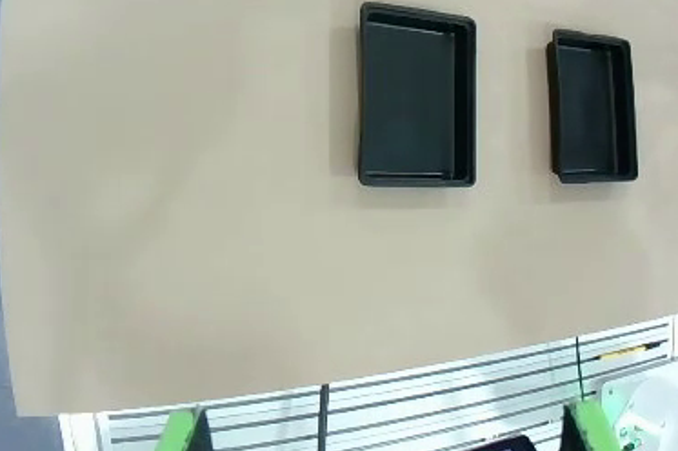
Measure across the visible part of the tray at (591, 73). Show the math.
Actual size ≈ 18.9 cm
Opposite edges: (589, 35), (595, 181)
Apparent size = √((595 − 589)² + (181 − 35)²) = 146 px
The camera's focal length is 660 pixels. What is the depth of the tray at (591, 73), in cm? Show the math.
Distance = focal length × actual size ÷ apparent size = 660 × 18.9 ÷ 146 = 85.4 cm
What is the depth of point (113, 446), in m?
0.708
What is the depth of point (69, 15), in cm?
54.4
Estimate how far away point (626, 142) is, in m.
0.834
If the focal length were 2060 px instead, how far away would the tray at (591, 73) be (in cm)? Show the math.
Distance = focal length × actual size ÷ apparent size = 2060 × 18.9 ÷ 146 = 266.7 cm
